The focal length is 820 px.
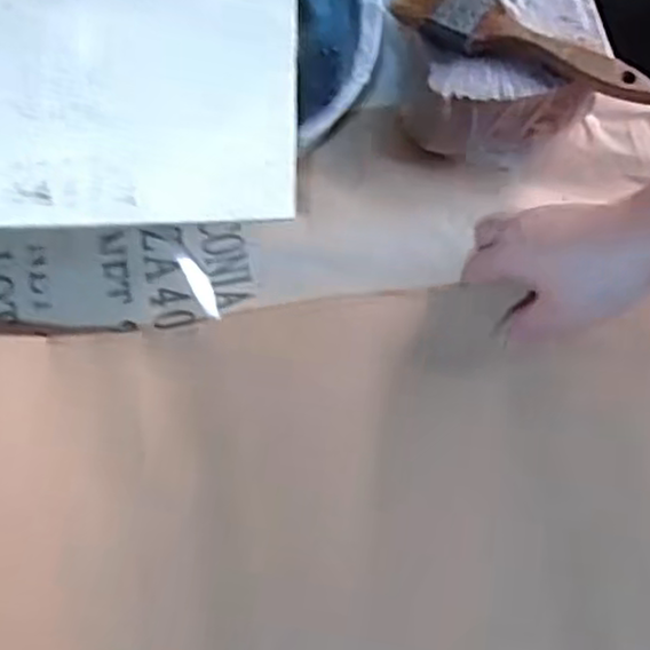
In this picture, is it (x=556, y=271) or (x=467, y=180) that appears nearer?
(x=556, y=271)

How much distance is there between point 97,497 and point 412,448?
0.571 ft

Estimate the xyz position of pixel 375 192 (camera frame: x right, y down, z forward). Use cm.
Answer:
(3.4, -8.8, 54.6)

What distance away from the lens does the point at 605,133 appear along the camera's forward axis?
559mm

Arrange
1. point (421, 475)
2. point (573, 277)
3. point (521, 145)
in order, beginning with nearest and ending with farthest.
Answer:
point (573, 277)
point (421, 475)
point (521, 145)

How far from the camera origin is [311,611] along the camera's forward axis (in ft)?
1.435

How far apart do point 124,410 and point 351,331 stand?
0.452 feet

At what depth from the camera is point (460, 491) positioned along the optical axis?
45.5 centimetres

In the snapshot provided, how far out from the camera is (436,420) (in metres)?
0.466

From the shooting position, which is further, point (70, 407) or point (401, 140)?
point (401, 140)

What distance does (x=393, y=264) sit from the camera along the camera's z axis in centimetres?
53.4

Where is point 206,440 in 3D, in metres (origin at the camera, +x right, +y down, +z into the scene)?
(-0.067, 0.065, 0.469)

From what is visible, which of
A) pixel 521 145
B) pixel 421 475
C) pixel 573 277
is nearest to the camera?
pixel 573 277

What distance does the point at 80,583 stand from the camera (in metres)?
0.424

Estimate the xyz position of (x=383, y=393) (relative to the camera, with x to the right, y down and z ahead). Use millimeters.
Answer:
(34, 39, 472)

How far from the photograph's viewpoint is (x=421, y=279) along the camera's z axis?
53.3 centimetres

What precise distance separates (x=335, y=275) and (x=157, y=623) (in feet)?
0.767

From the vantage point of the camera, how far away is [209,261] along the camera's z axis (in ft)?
1.748

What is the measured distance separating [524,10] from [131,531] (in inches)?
16.08

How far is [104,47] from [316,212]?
0.547ft

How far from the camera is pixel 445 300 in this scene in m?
0.490

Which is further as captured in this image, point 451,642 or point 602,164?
point 602,164

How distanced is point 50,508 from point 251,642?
4.94 inches
